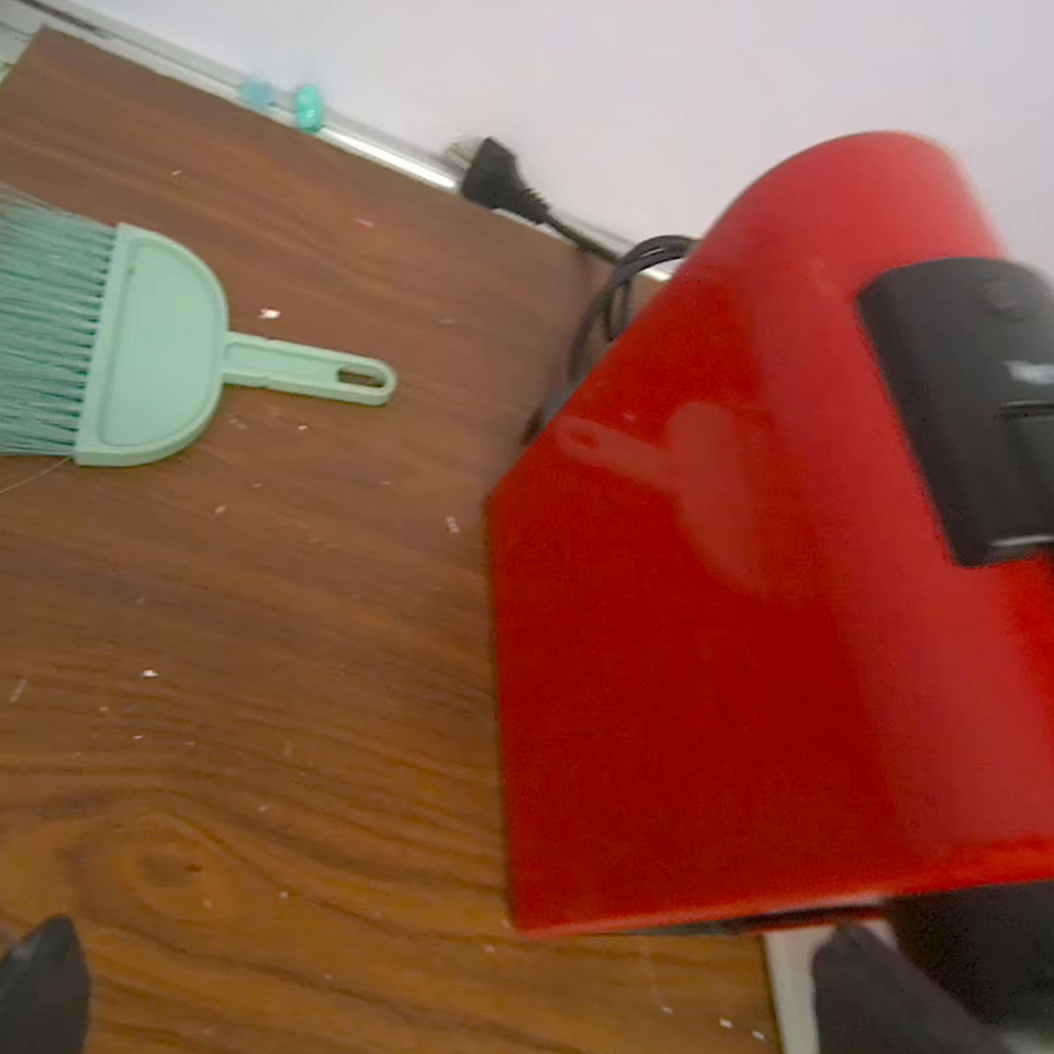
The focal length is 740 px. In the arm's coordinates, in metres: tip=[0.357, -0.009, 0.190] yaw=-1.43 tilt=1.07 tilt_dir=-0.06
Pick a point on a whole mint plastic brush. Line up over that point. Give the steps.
Whole mint plastic brush: at (93, 350)
Where the gripper would land: (250, 972)
Error right in the image ≈ -0.096 m
Error up in the image ≈ 0.213 m
Image right, in the arm's axes = (cos(yaw), sin(yaw)) = (cos(-1.43), sin(-1.43)) = (0.140, -0.990)
Image up, in the arm's axes = (-sin(yaw), cos(yaw)) = (0.990, 0.140)
Move = error right × image right + error up × image up = -0.096 × (0.140, -0.990) + 0.213 × (0.990, 0.140) = (0.197, 0.125) m
New position = tip + move = (0.357, -0.009) + (0.197, 0.125) = (0.554, 0.116) m
Length of the move = √(0.197² + 0.125²) = 0.233 m
Lined up before moving (within 0.02 m)? 0.233 ≥ 0.02, so no
